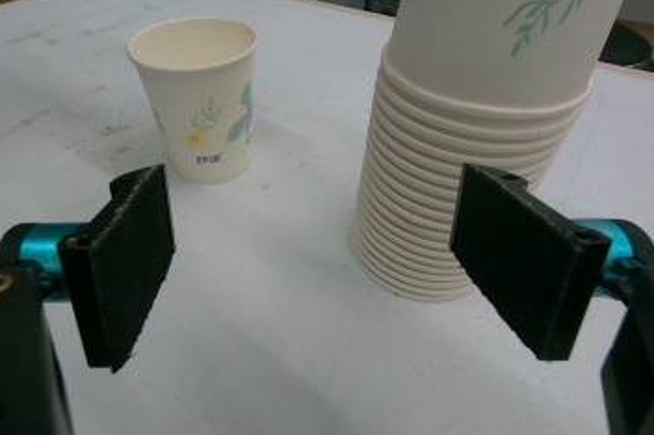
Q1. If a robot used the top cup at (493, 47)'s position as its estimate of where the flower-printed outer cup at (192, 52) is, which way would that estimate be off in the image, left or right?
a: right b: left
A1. a

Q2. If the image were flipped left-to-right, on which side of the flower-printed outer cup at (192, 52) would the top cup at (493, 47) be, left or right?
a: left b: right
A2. a

